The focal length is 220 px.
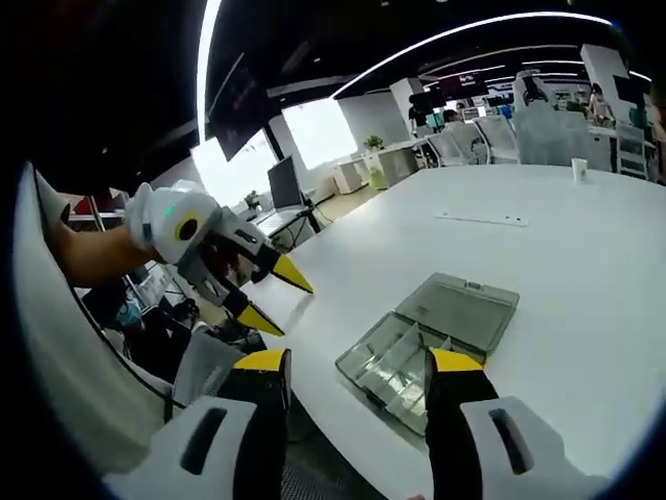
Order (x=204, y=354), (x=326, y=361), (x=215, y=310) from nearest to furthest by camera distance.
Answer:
1. (x=204, y=354)
2. (x=326, y=361)
3. (x=215, y=310)

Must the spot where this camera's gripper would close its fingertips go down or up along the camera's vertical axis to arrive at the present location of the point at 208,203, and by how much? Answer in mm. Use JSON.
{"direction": "up", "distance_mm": 100}

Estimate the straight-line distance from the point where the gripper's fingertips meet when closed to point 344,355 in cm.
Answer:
17.4

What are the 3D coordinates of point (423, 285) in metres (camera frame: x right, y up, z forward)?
(0.124, -0.055, 0.359)

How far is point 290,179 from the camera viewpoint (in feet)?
3.026

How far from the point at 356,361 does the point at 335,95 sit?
5841 mm

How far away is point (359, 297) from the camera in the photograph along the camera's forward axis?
0.454 meters

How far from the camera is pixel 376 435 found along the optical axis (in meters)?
0.195

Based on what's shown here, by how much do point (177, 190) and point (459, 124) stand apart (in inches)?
93.98

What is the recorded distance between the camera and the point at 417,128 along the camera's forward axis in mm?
3736

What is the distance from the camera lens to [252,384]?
71mm

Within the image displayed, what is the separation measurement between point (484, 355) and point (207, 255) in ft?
1.063

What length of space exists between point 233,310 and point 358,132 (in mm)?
5779

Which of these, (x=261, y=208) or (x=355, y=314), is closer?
(x=355, y=314)

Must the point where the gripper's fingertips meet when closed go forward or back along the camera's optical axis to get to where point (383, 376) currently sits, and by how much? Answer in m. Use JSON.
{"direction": "forward", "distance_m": 0.125}

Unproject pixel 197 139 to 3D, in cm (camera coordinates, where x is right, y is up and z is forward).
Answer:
(-296.9, 222.1, 305.7)

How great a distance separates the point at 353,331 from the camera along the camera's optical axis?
14.74 inches

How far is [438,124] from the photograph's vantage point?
328.5cm

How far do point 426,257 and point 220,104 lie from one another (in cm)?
111.4

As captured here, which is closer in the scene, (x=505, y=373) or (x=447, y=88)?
(x=505, y=373)

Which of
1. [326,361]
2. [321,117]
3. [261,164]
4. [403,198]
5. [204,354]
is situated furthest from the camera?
[321,117]

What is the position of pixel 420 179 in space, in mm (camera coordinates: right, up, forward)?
(373, 389, 1071)

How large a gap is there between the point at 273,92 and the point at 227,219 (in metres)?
4.364

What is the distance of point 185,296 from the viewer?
9.339 ft

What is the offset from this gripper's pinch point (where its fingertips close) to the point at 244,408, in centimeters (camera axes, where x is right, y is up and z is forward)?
(-4.7, 0.3, -7.4)

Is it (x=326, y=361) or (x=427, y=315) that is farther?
(x=326, y=361)

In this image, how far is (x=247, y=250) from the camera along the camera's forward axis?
0.668 feet
